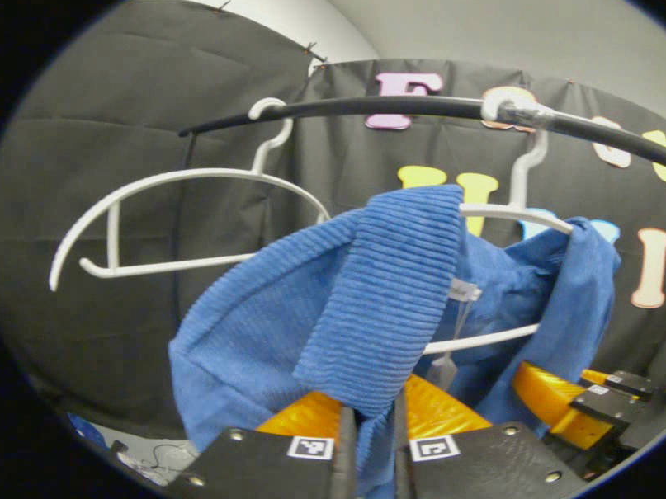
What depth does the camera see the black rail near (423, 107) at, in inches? 6.0
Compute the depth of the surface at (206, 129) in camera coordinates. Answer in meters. 0.316
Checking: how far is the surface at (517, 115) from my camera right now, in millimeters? 118
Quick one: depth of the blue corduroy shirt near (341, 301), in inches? 4.0
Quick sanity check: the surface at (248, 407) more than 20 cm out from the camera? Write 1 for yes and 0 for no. 0
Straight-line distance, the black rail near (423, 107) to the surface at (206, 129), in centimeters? 31.1
